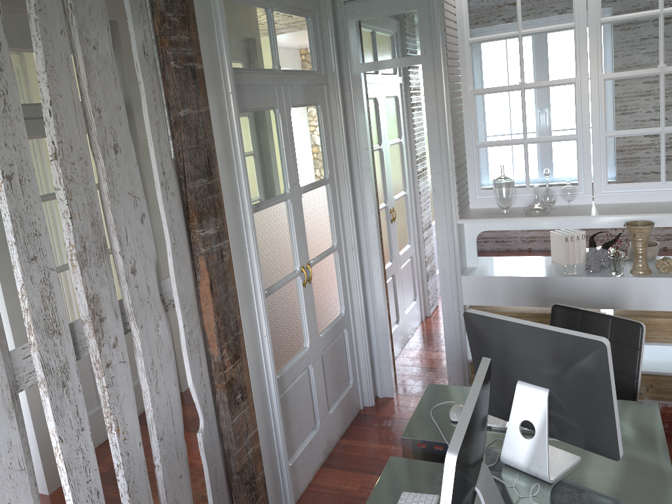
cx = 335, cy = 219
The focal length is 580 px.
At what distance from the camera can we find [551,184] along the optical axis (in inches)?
140

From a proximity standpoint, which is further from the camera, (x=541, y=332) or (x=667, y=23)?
(x=667, y=23)

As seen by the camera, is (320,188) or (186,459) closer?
(186,459)

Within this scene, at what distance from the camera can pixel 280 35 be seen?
2983mm

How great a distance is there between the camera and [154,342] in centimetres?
204

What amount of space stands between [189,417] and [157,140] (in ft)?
8.22

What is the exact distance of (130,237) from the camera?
195 cm

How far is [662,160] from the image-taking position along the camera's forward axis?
3.28 metres

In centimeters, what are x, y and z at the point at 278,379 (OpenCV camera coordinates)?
(-28, 78, 283)

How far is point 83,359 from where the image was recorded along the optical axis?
3643 millimetres

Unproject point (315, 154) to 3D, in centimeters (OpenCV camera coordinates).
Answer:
(-12, -37, 332)

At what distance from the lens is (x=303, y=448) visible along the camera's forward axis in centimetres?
305

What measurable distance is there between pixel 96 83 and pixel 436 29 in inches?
80.7

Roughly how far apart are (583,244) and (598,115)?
30.0 inches

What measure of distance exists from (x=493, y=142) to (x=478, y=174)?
22 centimetres

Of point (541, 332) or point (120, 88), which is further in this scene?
point (120, 88)

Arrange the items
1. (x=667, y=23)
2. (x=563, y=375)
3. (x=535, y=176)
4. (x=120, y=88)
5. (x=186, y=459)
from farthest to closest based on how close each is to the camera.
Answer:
(x=535, y=176)
(x=667, y=23)
(x=186, y=459)
(x=120, y=88)
(x=563, y=375)

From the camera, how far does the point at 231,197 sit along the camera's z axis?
2427mm

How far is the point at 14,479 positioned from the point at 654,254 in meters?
3.28

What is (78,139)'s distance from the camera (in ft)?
5.77

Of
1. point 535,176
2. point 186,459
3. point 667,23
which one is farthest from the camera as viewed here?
point 535,176

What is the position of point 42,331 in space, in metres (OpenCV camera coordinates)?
(-0.82, 0.31, 1.63)

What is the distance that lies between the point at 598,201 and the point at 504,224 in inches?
21.7
